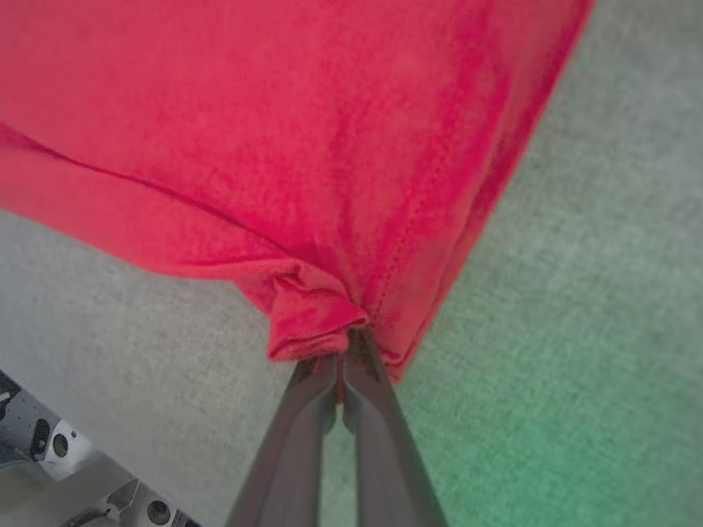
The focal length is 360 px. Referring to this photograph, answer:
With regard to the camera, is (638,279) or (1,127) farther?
(1,127)

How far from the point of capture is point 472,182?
7.7 cm

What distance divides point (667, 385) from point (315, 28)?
10.8cm

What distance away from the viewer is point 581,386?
0.079 meters

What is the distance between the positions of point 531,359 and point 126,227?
110 mm

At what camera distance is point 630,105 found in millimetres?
71

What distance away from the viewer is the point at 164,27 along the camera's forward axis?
3.48 inches

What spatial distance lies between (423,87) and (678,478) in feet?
0.331

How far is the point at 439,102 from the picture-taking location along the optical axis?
0.253 ft

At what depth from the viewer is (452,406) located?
0.087 m

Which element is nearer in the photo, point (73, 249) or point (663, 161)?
point (663, 161)

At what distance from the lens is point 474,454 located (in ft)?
0.285

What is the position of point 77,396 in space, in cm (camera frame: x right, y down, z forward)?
(-10.1, 4.9, 12.5)

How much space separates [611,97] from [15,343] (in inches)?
7.93

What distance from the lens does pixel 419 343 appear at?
3.39 inches

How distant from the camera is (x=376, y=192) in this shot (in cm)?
8.3

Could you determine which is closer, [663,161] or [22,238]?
[663,161]

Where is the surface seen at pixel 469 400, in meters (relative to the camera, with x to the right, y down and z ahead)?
(0.028, 0.032, 0.085)

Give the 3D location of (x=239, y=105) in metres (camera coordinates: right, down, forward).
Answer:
(-0.028, -0.039, 0.088)

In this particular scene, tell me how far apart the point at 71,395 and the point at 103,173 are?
3.41 inches

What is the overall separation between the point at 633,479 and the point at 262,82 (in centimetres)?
12.4
